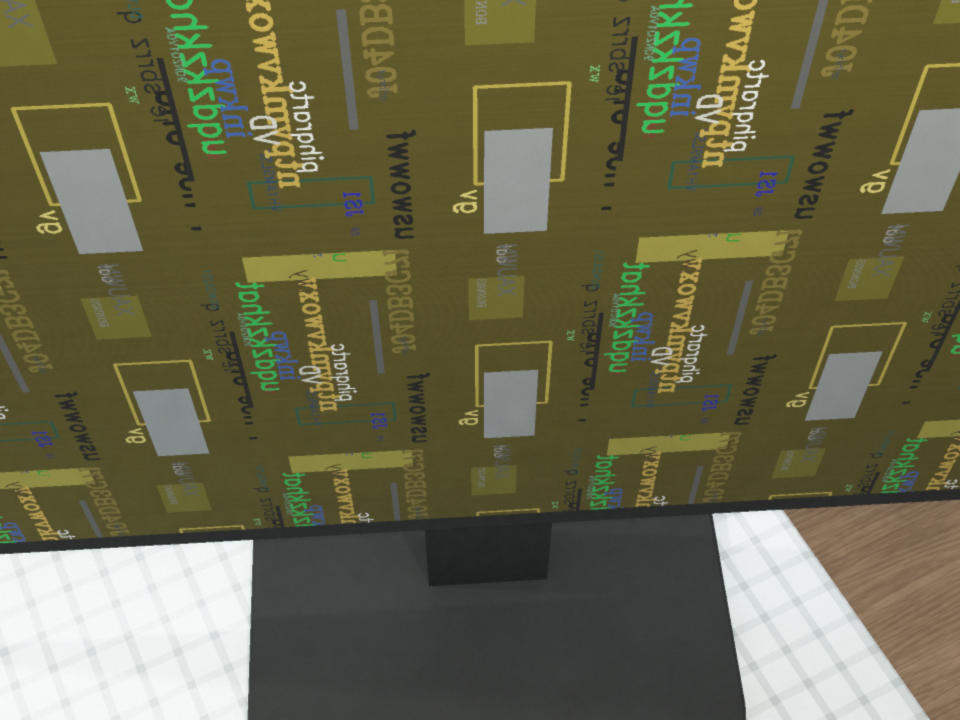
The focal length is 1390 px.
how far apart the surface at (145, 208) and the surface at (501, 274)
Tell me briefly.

The distance is about 11 centimeters.

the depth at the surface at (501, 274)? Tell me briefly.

About 43 centimeters.

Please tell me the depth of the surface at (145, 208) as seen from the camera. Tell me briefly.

The surface at (145, 208) sits about 40 centimeters away.

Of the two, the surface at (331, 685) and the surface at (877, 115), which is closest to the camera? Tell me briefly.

I'd say the surface at (877, 115).

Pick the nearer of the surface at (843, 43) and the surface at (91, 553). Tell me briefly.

The surface at (843, 43) is the nearer one.

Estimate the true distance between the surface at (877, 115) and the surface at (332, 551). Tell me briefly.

About 36 centimeters, straight-line.

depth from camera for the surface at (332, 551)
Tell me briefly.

The depth is 66 centimeters.

